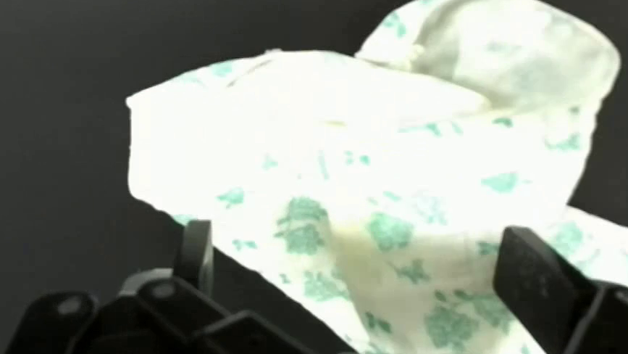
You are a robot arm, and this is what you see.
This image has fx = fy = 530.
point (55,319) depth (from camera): 3.8 in
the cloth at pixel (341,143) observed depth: 6.9 in
